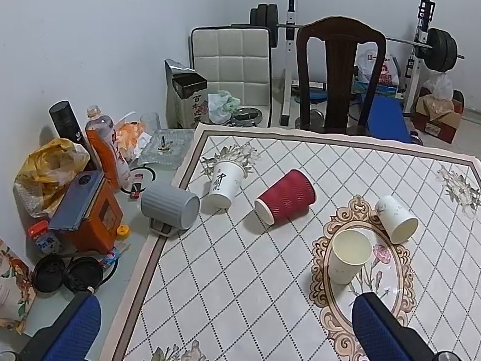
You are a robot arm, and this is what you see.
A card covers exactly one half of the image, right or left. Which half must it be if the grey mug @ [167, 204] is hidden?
Left.
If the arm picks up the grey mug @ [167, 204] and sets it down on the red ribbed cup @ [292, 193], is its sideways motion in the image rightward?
Yes.
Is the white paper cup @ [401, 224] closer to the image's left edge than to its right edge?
No.
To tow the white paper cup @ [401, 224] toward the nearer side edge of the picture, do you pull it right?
Yes.
